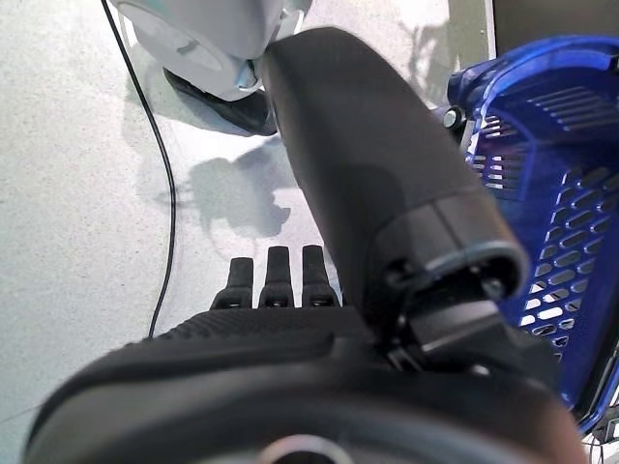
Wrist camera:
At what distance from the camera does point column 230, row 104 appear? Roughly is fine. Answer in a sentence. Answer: Looking through the camera, point column 230, row 104 is about 46 centimetres away.
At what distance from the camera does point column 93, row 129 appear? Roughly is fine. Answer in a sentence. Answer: Looking through the camera, point column 93, row 129 is about 48 centimetres away.
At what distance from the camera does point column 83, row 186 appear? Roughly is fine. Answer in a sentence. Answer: Looking through the camera, point column 83, row 186 is about 49 centimetres away.
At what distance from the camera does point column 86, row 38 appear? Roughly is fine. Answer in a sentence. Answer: Looking through the camera, point column 86, row 38 is about 44 centimetres away.
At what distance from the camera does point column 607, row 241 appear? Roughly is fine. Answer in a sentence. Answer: Looking through the camera, point column 607, row 241 is about 36 centimetres away.
